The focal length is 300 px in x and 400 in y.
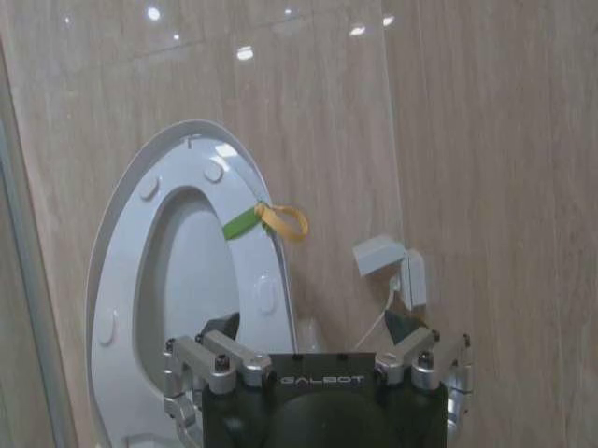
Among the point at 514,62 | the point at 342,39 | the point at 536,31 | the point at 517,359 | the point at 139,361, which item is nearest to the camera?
the point at 536,31

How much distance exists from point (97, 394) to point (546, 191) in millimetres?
696

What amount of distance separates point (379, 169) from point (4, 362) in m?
1.085

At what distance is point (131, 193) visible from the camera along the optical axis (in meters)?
0.607

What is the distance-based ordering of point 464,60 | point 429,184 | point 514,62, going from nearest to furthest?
1. point 514,62
2. point 464,60
3. point 429,184

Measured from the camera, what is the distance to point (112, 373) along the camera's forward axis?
0.529 metres

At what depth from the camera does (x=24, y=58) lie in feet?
2.794

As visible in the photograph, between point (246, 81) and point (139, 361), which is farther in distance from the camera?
point (246, 81)

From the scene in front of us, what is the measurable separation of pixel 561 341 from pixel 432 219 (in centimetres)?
32.0

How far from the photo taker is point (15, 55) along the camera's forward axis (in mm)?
853

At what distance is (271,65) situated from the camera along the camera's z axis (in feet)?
2.722

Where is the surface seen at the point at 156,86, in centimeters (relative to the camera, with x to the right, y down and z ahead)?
(-40.5, -29.9, 83.9)

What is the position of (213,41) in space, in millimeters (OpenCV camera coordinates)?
(-245, -391, 834)

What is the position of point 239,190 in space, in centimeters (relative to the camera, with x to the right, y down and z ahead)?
(-11.4, -5.3, 55.6)

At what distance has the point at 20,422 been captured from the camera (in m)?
0.824

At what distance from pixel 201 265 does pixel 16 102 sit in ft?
2.406

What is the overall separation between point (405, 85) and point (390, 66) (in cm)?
12.1

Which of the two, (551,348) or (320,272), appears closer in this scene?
(551,348)

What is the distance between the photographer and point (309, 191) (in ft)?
2.729

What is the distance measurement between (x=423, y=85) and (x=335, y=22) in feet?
1.113

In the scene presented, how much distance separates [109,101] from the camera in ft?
2.759

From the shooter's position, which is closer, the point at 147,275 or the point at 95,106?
the point at 147,275

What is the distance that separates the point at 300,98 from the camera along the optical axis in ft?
2.714
